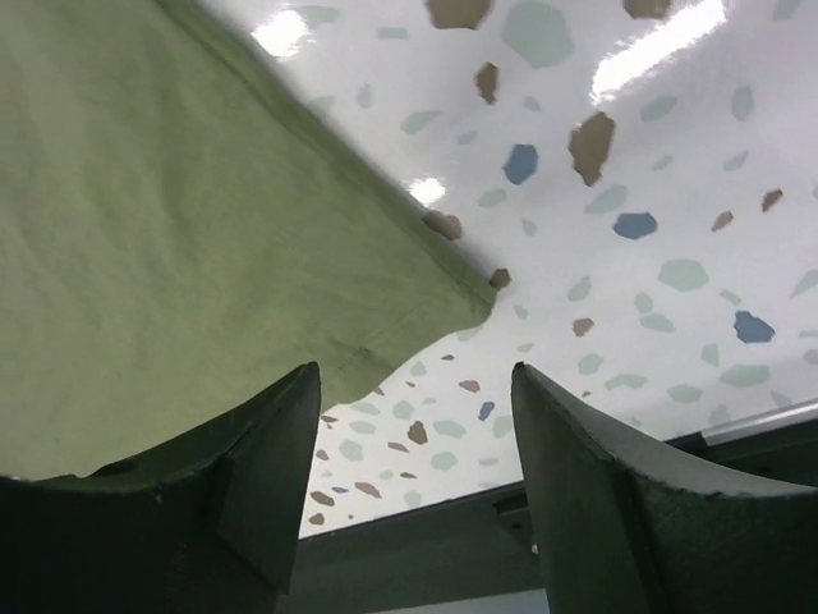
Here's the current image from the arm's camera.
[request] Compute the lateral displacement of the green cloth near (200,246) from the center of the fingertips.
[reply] 4.1 in to the left.
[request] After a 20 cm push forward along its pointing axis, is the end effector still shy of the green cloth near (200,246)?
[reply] No.
